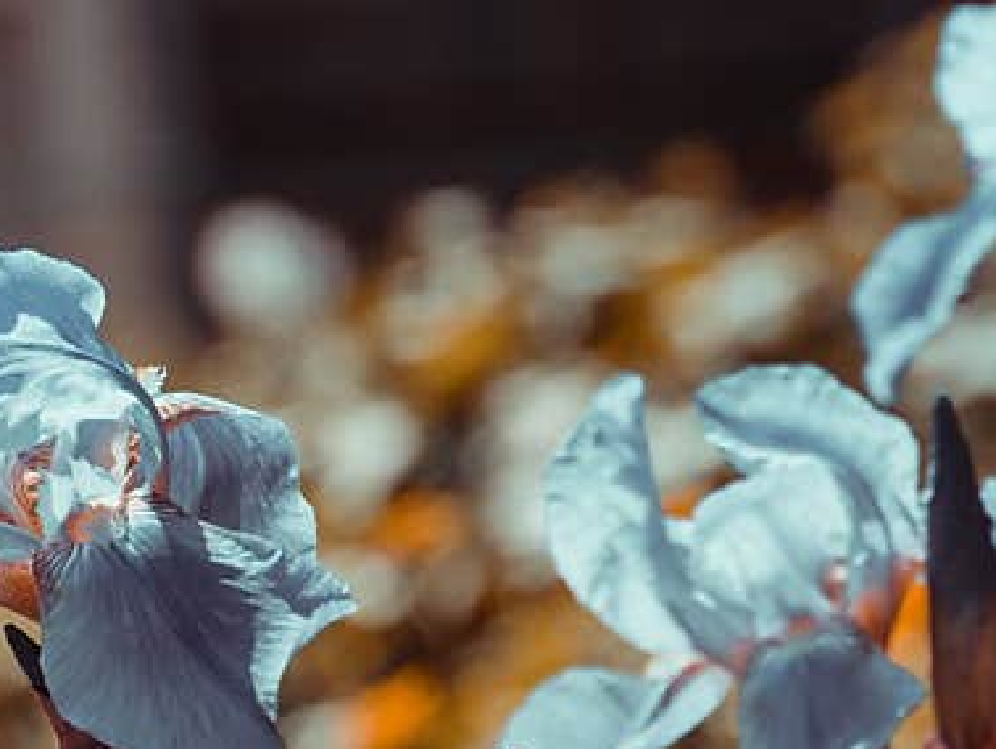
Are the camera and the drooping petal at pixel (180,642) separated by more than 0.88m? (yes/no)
No
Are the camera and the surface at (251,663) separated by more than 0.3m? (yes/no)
Yes
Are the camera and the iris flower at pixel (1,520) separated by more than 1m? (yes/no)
No
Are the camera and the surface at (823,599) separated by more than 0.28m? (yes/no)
Yes
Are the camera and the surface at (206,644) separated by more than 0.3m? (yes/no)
Yes
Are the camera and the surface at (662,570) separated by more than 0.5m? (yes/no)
Yes
